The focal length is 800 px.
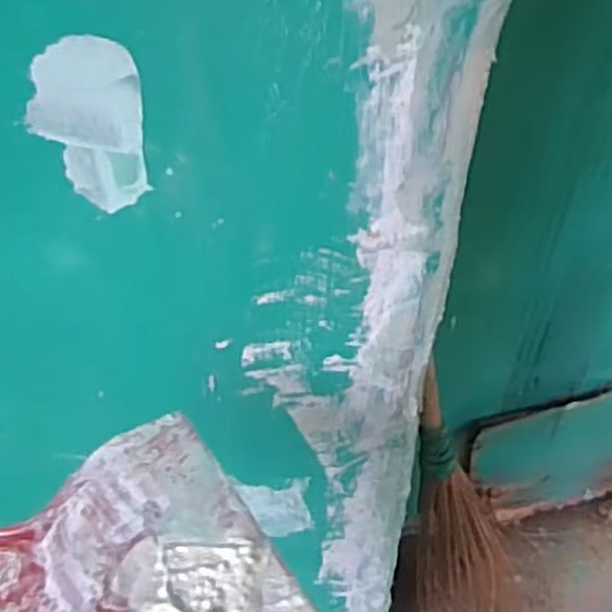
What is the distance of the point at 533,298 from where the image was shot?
1.011 m

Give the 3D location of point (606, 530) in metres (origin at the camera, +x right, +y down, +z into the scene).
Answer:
(0.605, 0.451, 1.555)

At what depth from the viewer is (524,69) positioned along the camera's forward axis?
2.486 feet

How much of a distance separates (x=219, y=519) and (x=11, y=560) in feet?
0.356

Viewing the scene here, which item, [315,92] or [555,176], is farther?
[555,176]

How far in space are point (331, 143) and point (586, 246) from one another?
0.613 m

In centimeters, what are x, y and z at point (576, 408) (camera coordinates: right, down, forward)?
(42.6, 16.2, 123.2)

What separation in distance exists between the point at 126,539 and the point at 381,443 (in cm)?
30.5

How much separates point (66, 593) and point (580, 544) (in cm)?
136.0

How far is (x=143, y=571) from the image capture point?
0.402 meters

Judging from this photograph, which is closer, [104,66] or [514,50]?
[104,66]

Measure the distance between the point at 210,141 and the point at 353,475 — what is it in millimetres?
391

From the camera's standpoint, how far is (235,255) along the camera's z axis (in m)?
0.490

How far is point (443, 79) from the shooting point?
409mm

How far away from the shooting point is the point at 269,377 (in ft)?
1.939

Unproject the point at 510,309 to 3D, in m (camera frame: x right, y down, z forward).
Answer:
(0.261, 0.005, 1.012)

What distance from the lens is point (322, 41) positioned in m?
0.389

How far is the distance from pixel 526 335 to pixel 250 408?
1.860 feet

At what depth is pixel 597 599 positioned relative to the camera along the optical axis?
4.806ft

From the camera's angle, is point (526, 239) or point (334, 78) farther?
point (526, 239)

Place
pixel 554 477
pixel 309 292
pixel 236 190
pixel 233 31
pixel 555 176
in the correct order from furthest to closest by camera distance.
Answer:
pixel 554 477, pixel 555 176, pixel 309 292, pixel 236 190, pixel 233 31

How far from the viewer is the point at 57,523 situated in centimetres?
42.6

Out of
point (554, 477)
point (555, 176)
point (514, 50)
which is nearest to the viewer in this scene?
point (514, 50)
